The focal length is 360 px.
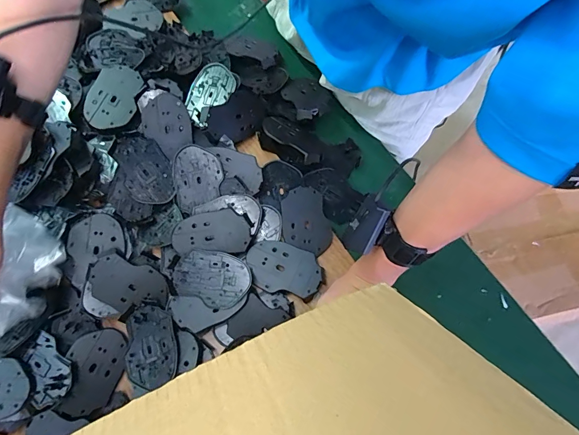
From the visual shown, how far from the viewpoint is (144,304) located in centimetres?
48.9

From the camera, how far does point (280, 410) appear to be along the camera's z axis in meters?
0.204

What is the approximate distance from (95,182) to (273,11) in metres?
0.465

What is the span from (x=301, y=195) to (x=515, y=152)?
0.309 metres

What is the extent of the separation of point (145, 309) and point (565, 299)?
96.1cm

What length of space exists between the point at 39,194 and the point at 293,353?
1.479 feet

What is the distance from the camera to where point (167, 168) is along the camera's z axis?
543mm

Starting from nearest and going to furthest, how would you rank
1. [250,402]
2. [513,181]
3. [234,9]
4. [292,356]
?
[250,402] < [292,356] < [513,181] < [234,9]

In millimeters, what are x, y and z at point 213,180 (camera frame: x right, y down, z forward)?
(-119, -57, 544)

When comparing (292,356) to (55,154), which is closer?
(292,356)

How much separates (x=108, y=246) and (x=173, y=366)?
0.636 feet

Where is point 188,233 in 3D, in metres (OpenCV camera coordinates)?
(-0.147, 0.023, 0.505)

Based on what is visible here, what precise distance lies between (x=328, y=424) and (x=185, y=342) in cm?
33.9

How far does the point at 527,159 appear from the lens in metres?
0.277

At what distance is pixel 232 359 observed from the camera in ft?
0.808

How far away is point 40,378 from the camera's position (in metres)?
0.442

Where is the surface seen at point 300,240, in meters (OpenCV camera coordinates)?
(0.015, 0.034, 0.540)

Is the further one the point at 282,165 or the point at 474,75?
the point at 282,165

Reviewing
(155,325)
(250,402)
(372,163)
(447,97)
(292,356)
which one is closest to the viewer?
(250,402)

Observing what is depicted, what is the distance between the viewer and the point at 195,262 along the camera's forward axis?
502 millimetres

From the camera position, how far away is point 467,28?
30.2cm

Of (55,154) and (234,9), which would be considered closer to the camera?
(55,154)

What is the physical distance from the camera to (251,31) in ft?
2.314
